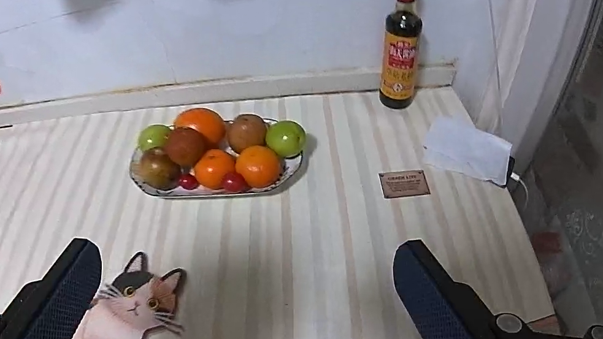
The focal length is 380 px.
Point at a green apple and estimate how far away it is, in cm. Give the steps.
Location: (284, 137)
Edges: (265, 139), (305, 139)
Size in the image = 305 − 265 = 40 px
Actual size ≈ 5.8 cm
Depth = focal length × actual size / size in the image = 380 × 5.8 / 40 = 55.1 cm
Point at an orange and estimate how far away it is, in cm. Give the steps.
Location: (256, 164)
Edges: (244, 149), (273, 182)
Size in the image = √((273 − 244)² + (182 − 149)²) = 44 px
Actual size ≈ 6.1 cm
Depth = focal length × actual size / size in the image = 380 × 6.1 / 44 = 52.7 cm
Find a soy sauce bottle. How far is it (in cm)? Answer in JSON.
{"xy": [403, 26], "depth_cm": 53.8}
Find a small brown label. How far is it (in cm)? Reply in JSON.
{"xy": [396, 184], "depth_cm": 52.9}
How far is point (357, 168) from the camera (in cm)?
56.1
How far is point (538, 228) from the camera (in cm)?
54.5
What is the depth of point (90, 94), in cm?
72.5
